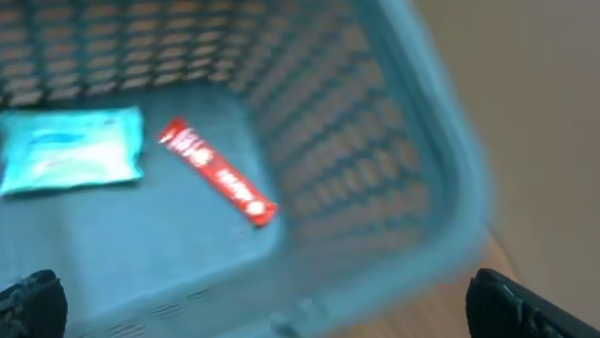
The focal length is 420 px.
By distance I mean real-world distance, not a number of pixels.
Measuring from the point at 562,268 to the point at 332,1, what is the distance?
0.490m

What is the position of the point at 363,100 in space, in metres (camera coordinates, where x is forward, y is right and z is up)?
(0.366, 0.054, 0.059)

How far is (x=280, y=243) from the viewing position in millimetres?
483

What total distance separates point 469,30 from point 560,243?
0.310 m

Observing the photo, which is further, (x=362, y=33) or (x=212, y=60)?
(x=212, y=60)

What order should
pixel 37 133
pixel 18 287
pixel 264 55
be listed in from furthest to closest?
pixel 264 55 → pixel 37 133 → pixel 18 287

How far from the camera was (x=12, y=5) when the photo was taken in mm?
284

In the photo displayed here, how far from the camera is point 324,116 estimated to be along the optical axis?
410 millimetres

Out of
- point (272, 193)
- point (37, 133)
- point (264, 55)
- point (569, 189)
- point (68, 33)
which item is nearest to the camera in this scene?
point (68, 33)

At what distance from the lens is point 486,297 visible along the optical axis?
0.092 metres

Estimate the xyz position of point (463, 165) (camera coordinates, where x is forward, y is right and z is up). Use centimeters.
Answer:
(30.0, 11.3, 0.3)

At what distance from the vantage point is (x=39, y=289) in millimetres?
84

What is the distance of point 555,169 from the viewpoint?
0.555 meters

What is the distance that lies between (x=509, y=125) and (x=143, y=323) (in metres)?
0.506

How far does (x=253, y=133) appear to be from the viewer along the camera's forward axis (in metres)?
0.511

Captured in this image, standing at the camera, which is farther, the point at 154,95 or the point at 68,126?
the point at 154,95

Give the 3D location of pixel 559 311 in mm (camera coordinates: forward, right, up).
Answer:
(77, 44, -24)

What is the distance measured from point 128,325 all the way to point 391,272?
0.868 ft

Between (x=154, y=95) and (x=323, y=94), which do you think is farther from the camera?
(x=154, y=95)

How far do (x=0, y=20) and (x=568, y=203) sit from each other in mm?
641

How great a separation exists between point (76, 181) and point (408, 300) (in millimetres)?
429

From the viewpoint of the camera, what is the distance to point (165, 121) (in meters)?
0.475

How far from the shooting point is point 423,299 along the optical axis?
0.584 m
